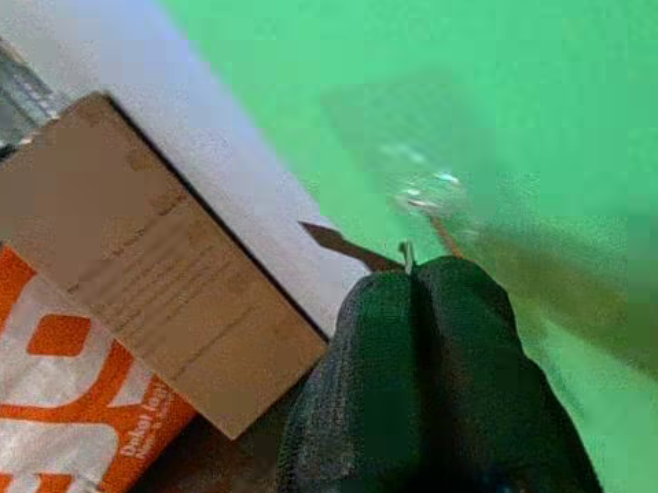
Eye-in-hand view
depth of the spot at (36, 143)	53 cm.
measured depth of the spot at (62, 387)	65 cm.
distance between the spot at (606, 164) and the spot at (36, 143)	56 cm.
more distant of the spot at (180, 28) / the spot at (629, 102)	The spot at (180, 28).
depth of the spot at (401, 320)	8 cm.
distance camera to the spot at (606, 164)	7 cm.
